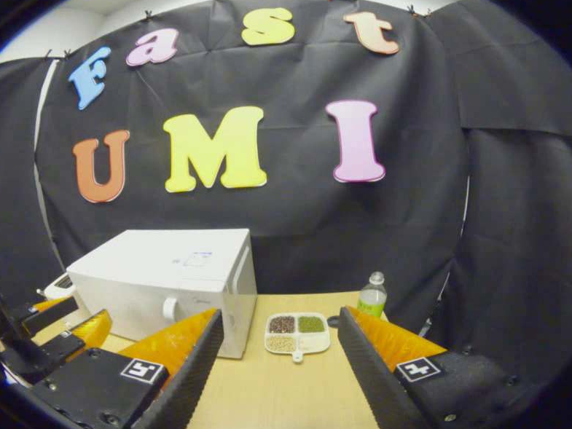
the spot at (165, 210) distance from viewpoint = 71.3 centimeters
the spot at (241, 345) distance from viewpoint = 43.4 centimeters
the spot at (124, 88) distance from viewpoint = 57.4 centimeters
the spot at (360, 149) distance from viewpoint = 67.1 centimeters
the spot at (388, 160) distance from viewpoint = 67.3 centimeters
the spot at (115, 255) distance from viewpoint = 44.6 centimeters
